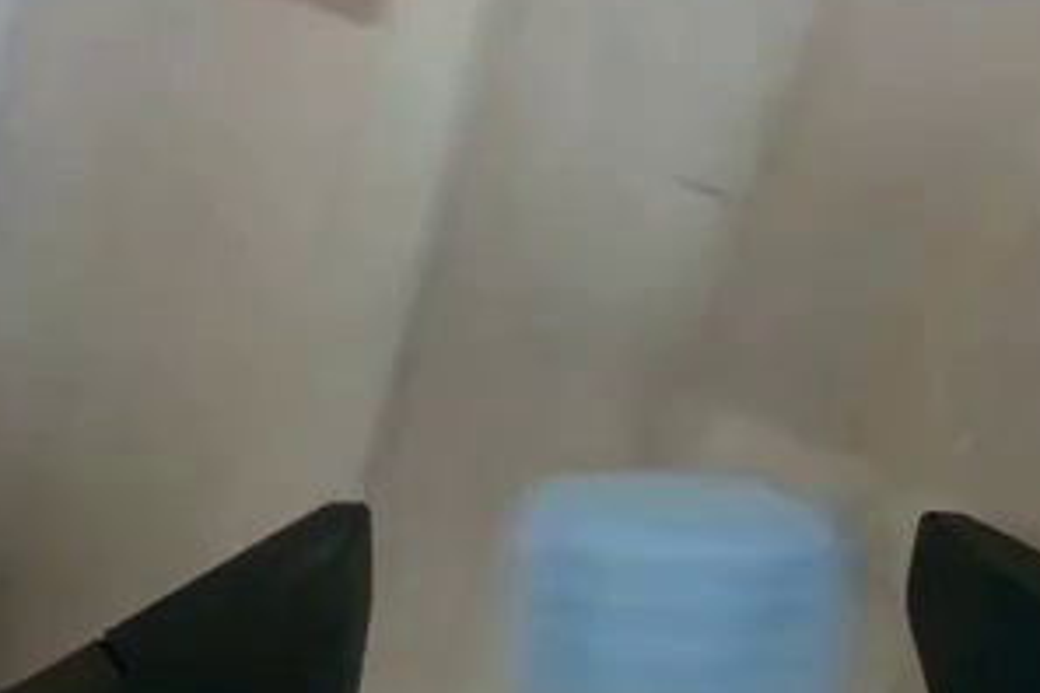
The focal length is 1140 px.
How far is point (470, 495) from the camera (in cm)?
13.1
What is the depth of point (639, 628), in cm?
12.0
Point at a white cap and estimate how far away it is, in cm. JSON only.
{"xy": [684, 568], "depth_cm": 11.8}
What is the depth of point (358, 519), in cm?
10.2
